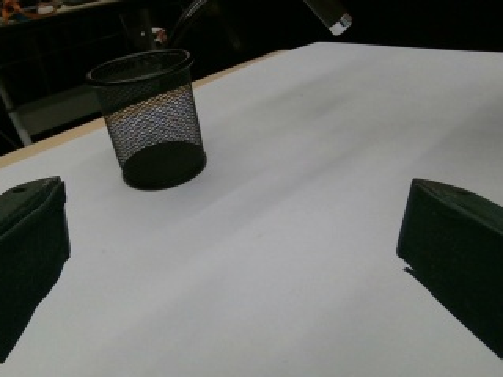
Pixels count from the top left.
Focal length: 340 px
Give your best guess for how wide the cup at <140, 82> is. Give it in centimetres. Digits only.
7.5
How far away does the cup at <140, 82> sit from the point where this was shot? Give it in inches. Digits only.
9.9
